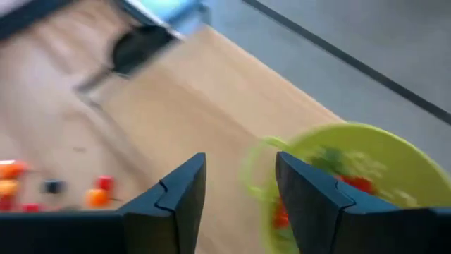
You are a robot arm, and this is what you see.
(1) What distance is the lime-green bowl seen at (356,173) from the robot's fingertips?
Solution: 169 mm
